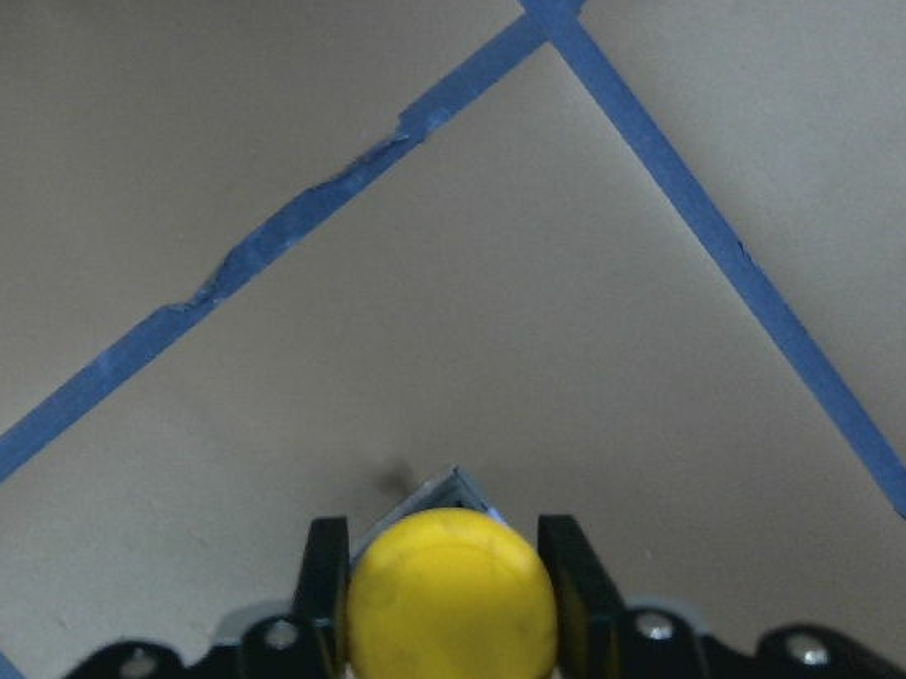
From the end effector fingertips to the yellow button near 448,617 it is 2.7 centimetres.
